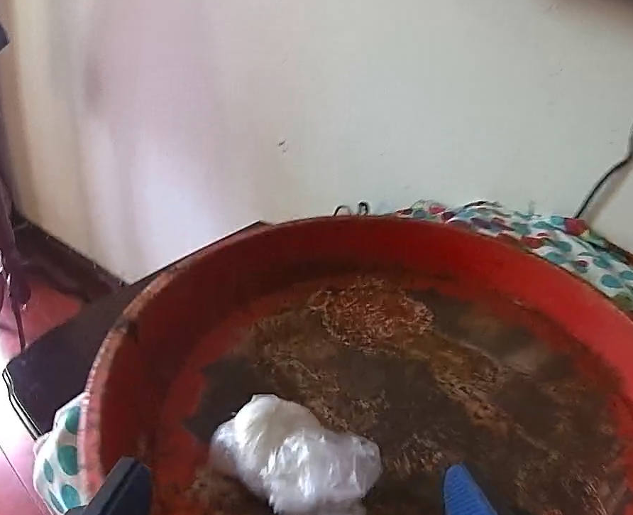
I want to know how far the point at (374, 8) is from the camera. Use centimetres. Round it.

51 centimeters

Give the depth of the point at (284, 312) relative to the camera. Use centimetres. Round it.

28 centimeters

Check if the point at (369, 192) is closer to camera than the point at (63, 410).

nope

